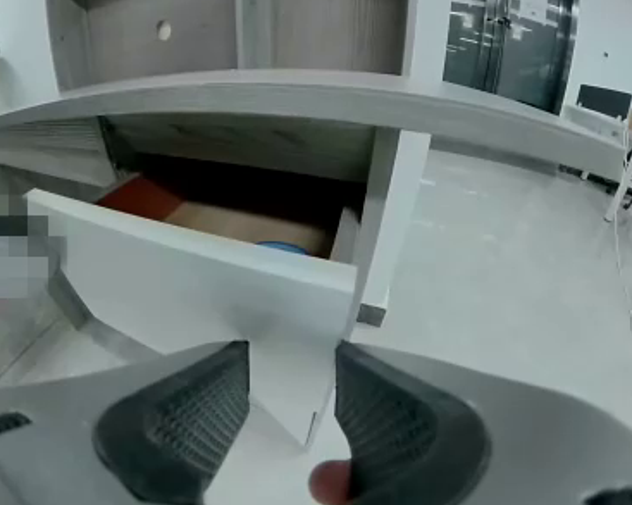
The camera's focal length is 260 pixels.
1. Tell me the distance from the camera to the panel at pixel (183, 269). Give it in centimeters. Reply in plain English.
I'd estimate 10.0 centimeters.
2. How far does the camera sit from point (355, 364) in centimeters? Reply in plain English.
I'd estimate 9.6 centimeters.
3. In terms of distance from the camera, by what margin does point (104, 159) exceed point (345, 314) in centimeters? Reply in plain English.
Looks like 6.8 centimeters.
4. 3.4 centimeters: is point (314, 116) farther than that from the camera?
yes
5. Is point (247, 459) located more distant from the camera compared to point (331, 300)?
yes
